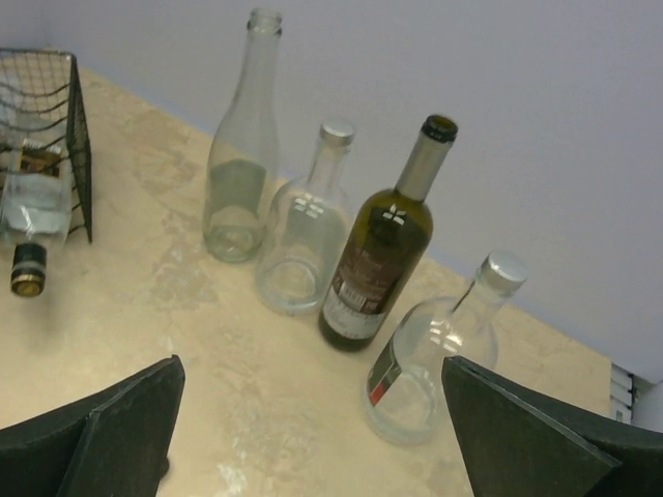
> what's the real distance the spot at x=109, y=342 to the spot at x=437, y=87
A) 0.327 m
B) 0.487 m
B)
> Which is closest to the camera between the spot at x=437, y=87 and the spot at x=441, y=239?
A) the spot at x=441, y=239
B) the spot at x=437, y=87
B)
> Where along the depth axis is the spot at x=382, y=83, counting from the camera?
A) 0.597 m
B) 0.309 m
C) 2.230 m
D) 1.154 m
A)
